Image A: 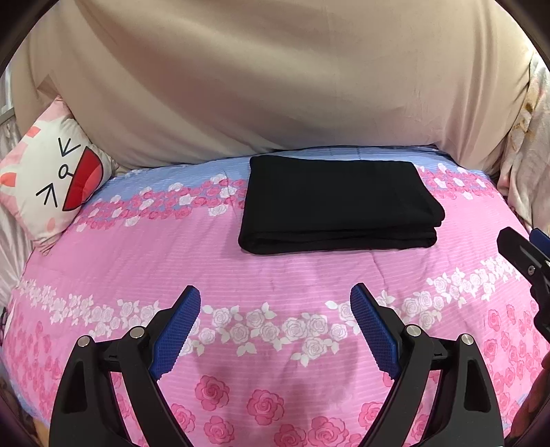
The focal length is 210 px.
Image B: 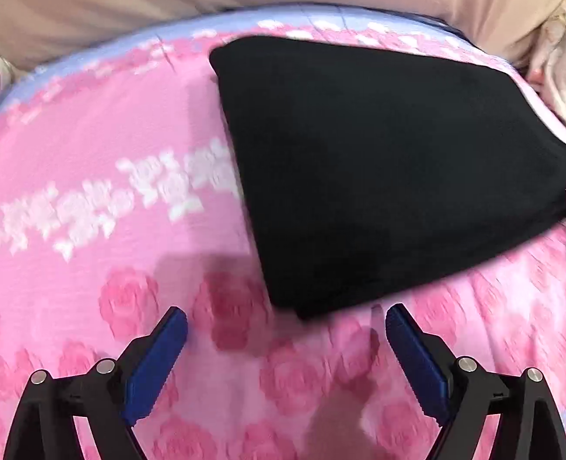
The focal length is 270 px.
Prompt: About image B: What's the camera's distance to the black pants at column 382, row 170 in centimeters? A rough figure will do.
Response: 13 cm

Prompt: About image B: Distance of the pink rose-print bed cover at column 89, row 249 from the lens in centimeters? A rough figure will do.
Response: 11 cm

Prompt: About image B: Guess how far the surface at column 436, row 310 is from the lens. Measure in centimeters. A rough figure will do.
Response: 10 cm

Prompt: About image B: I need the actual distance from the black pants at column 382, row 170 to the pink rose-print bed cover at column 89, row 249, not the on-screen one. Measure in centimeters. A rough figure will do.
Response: 16 cm

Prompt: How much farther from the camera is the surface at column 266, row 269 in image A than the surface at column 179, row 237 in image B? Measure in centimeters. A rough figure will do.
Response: 12 cm

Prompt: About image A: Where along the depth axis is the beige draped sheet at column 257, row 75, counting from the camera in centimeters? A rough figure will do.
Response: 27 cm

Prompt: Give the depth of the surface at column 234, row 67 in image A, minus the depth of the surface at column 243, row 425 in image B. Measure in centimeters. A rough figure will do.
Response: 18 cm

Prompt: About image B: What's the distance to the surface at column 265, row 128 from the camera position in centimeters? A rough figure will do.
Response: 14 cm

